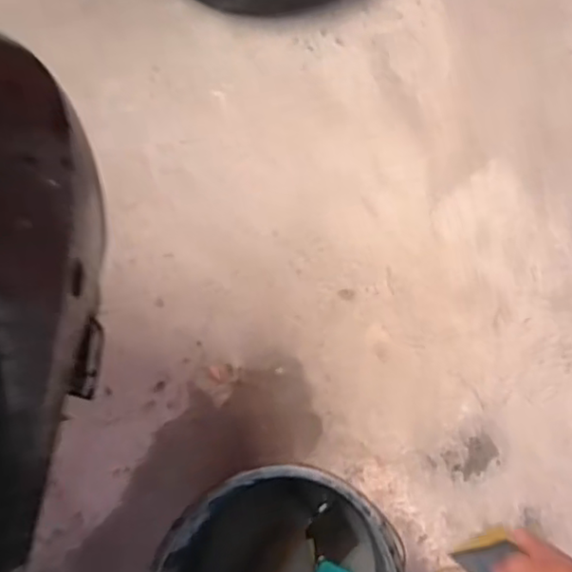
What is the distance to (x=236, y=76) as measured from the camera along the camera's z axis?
127.7 centimetres

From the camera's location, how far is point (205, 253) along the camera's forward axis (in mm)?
1199

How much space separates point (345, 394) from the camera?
1128mm

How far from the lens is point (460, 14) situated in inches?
51.09

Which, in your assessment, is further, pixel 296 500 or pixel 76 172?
pixel 296 500

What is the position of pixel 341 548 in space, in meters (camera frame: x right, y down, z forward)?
(0.089, 0.389, 0.980)

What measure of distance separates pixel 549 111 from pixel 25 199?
44.33 inches

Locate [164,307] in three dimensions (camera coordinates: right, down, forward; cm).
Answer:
(-21.5, 3.4, 116.0)

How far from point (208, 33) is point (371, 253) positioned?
606 mm

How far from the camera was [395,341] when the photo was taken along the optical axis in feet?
3.777

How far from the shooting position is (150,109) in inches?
50.05

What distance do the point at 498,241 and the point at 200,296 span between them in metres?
0.591

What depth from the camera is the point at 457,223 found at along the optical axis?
119.7 cm

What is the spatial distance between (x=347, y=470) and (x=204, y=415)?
0.264 m

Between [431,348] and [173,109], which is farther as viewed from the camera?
[173,109]

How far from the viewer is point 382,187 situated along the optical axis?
1.218m

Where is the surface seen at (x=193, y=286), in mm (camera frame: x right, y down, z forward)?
(-168, -5, 1182)

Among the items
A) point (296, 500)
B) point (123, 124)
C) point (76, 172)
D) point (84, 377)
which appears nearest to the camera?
point (76, 172)

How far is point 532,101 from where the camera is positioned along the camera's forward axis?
1.252 metres

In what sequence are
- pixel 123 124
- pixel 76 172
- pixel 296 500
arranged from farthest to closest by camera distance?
pixel 123 124 → pixel 296 500 → pixel 76 172

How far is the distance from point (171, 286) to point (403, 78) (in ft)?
2.141

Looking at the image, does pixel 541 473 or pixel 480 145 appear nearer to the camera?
pixel 541 473

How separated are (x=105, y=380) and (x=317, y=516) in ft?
1.380
